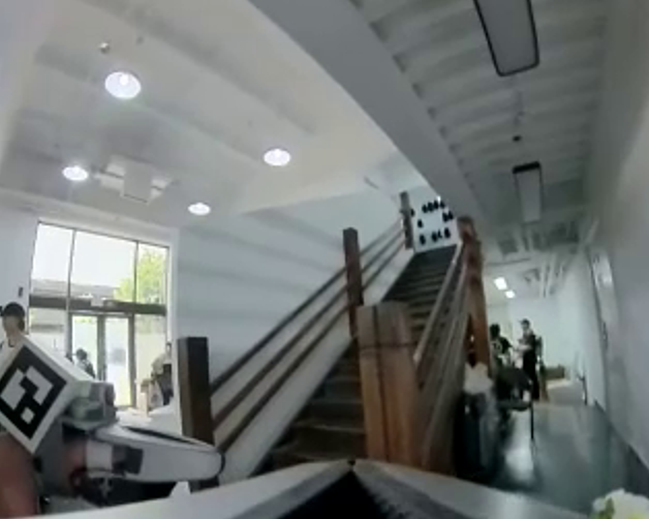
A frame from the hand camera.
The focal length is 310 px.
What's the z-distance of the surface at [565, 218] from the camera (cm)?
290 centimeters.
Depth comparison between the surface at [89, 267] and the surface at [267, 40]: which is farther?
The surface at [89, 267].
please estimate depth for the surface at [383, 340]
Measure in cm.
102 centimeters.
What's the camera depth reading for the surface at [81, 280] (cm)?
573 centimeters.
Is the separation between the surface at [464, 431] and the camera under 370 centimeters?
Yes.
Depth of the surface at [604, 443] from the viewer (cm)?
185 centimeters.
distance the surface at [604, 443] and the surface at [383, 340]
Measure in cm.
283 centimeters.
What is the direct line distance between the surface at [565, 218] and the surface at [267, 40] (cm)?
464 centimeters.
